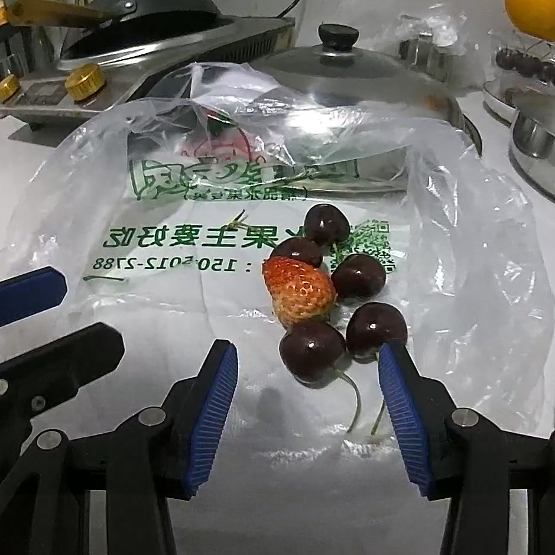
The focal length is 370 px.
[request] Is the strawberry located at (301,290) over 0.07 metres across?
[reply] No.
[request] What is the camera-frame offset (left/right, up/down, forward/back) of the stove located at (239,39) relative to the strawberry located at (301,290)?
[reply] 0.081 metres to the left, 0.280 metres up and 0.223 metres forward.
